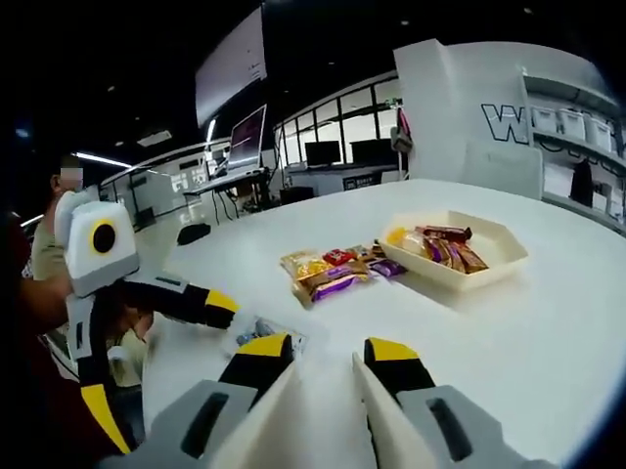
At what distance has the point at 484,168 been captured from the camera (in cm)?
74.2

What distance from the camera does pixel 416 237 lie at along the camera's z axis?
0.247 metres

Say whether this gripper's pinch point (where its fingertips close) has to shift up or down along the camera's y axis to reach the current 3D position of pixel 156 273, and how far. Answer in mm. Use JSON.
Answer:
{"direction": "up", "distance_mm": 29}

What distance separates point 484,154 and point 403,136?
1724mm

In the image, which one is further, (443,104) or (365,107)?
(365,107)

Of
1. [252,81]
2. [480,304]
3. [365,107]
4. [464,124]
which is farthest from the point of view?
[365,107]

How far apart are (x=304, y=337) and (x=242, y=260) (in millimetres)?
199

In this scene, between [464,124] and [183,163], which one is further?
[183,163]

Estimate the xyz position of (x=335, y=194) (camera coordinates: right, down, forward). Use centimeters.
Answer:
(4.0, -18.3, 73.5)

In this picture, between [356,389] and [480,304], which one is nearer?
[356,389]

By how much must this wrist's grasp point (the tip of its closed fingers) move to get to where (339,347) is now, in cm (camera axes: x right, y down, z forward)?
(0.1, 2.4, 1.9)

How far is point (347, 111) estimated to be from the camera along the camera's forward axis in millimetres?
3692

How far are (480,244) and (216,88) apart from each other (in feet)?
3.300

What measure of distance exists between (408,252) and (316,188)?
2.426 metres

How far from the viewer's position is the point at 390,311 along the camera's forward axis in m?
0.175

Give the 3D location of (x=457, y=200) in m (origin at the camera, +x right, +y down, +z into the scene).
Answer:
(0.405, -0.135, 0.525)

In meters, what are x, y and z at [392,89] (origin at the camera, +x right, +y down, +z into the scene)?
(1.208, -2.752, 2.723)

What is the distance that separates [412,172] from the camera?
7.937 feet

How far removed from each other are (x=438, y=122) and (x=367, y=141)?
1.581 m

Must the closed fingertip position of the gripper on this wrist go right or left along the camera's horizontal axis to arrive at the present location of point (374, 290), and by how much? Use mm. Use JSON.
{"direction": "right", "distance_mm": 41}

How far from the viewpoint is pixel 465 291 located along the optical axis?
6.92 inches

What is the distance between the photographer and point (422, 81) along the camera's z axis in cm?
180.0

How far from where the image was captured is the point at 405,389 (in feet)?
0.196

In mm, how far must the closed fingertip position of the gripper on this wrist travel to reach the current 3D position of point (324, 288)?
73

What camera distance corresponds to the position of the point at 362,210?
500mm

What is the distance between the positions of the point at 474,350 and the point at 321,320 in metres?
0.136

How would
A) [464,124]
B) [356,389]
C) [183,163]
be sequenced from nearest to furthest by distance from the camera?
[356,389] → [464,124] → [183,163]
